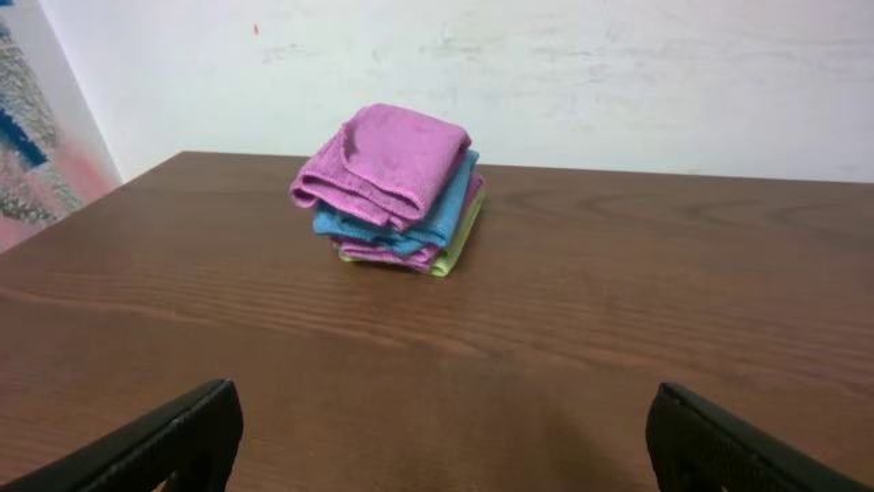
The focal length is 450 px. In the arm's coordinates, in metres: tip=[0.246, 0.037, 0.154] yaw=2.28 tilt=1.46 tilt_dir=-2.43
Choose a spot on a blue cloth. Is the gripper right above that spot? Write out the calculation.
Blue cloth: pixel (363, 227)
Where the gripper would land: below the picture
Error right in the picture ≈ -0.066 m
Error up in the picture ≈ 0.264 m
Picture right, in the arm's axes = (cos(yaw), sin(yaw)) = (cos(2.28), sin(2.28)) = (-0.651, 0.759)
Picture up, in the arm's axes = (-sin(yaw), cos(yaw)) = (-0.759, -0.651)
Move = error right × picture right + error up × picture up = -0.066 × (-0.651, 0.759) + 0.264 × (-0.759, -0.651) = (-0.157, -0.222) m
New position = tip + move = (0.246, 0.037) + (-0.157, -0.222) = (0.089, -0.185) m
Length of the move = √((-0.157)² + (-0.222)²) = 0.272 m
Lined up (within 0.02 m)? 0.272 ≥ 0.02, so no
